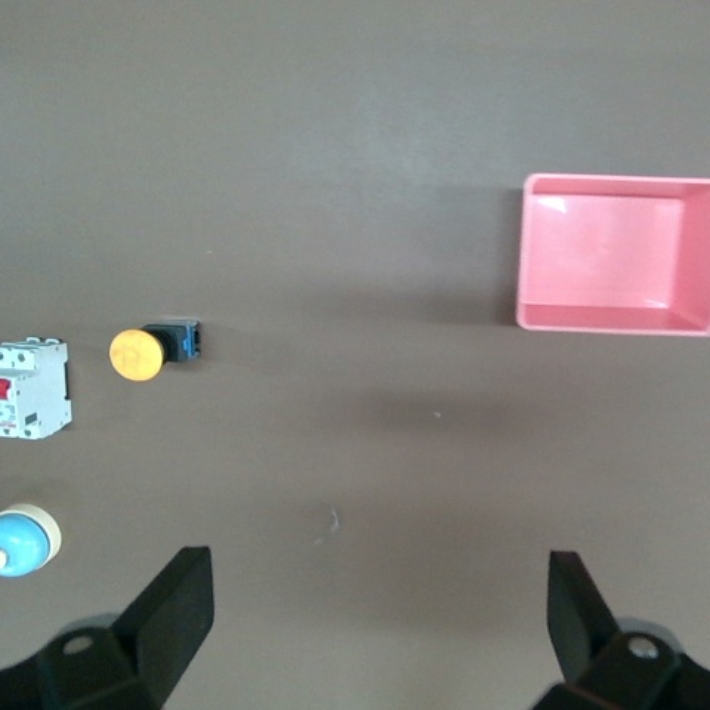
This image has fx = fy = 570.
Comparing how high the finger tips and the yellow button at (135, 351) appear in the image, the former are lower.
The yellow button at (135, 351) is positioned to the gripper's left.
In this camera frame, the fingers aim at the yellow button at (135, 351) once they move up.
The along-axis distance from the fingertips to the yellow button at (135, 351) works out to 0.266 m.
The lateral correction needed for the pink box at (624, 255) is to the right.
